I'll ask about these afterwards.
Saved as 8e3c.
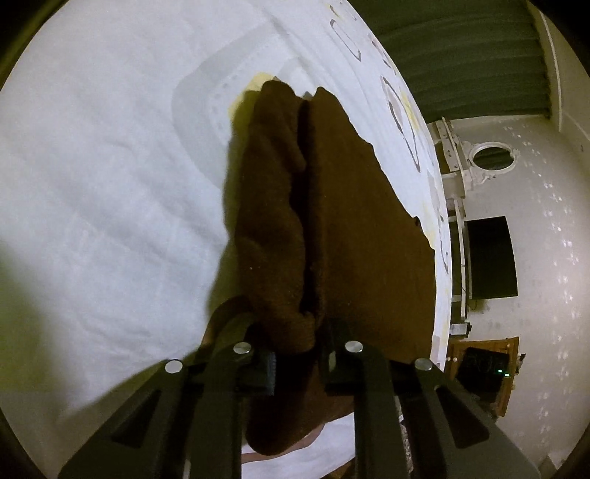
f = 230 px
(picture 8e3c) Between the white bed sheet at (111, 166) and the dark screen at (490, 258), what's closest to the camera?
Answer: The white bed sheet
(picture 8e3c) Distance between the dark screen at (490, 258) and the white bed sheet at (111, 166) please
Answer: 2361 mm
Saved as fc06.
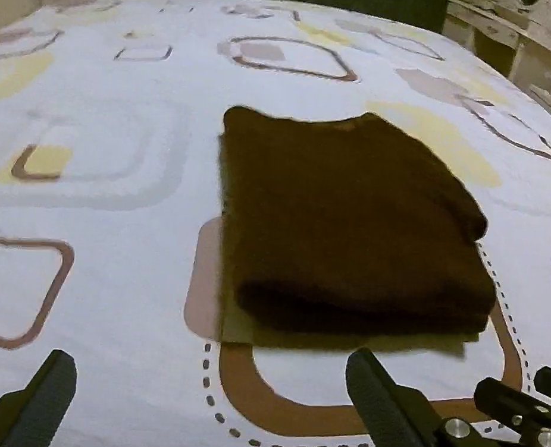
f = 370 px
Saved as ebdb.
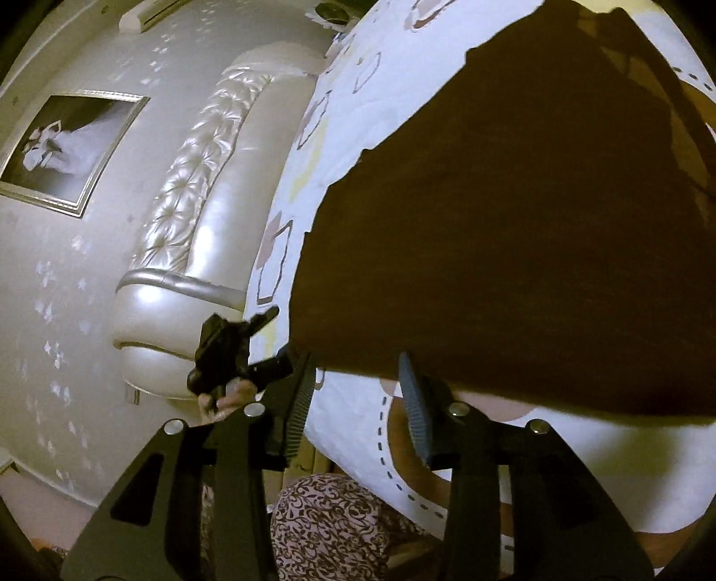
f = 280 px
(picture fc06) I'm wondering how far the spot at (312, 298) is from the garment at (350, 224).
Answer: 73 mm
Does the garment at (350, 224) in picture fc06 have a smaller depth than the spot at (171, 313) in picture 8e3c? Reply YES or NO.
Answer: NO
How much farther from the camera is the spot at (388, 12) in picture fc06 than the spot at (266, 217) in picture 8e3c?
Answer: 2497 mm
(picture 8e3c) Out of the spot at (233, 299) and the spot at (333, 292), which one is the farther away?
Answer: The spot at (333, 292)
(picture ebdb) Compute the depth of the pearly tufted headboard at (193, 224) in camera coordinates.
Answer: 910 mm
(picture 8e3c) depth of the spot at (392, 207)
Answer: 249 mm
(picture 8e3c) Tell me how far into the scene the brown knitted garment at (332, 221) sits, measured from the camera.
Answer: 146 mm
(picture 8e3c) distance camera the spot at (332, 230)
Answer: 145 mm
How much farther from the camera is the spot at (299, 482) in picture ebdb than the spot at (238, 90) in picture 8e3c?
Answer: 180 mm
